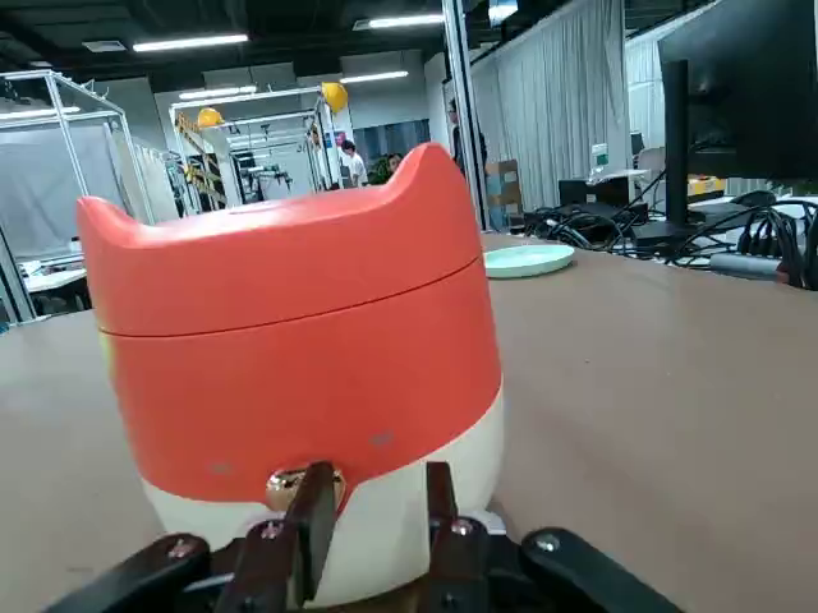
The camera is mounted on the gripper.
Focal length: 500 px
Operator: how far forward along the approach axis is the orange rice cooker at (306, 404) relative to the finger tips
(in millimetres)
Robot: It's 14 millimetres.
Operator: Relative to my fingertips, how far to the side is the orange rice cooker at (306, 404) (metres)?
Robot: It's 0.027 metres left.
